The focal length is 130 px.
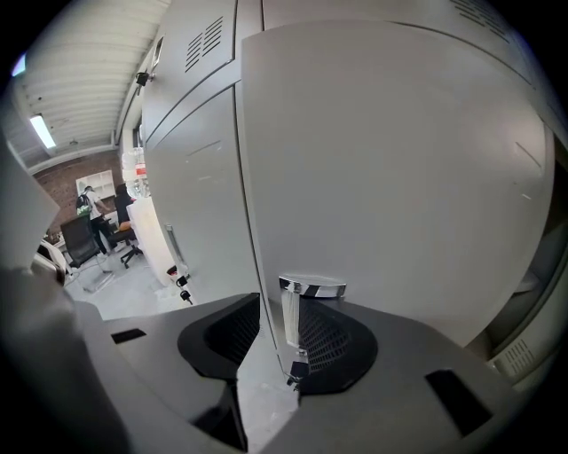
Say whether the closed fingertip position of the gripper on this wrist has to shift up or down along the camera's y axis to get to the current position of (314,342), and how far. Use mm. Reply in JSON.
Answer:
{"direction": "down", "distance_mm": 30}

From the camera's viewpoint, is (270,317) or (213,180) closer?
(213,180)

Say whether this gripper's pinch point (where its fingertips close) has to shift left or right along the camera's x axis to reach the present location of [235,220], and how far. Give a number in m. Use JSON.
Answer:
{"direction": "left", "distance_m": 0.040}

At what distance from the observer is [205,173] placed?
121mm

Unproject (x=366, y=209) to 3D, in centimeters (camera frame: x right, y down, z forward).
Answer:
(5.2, -1.1, 7.5)

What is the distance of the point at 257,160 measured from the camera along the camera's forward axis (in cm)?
9.3

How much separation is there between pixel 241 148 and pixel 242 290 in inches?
6.76

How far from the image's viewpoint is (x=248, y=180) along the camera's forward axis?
0.338 feet

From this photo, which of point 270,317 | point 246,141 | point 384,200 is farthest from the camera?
point 270,317

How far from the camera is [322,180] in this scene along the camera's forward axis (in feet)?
0.26

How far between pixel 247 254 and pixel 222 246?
0.04 m

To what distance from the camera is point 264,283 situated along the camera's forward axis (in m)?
0.14

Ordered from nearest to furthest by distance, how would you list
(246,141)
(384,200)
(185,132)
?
1. (384,200)
2. (246,141)
3. (185,132)

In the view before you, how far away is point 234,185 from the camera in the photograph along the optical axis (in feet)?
0.36

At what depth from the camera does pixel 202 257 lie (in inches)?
7.53

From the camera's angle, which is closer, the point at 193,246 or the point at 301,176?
the point at 301,176

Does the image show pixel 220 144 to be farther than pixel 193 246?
No

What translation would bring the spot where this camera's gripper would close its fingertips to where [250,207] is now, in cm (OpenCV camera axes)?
(-2.1, -7.0, 0.6)

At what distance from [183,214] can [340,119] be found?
0.22m

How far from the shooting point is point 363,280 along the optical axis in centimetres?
9.2

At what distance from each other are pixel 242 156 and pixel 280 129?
0.123 feet

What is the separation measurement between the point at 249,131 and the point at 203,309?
0.416 feet

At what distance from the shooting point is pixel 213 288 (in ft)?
0.73

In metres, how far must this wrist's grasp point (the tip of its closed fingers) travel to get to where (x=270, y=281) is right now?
0.03

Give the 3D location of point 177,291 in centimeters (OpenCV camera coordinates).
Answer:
(-84.0, 50.1, 83.8)

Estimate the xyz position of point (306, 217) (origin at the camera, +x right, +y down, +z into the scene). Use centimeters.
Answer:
(1.6, -0.7, 9.4)

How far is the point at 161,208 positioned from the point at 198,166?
18.0 cm
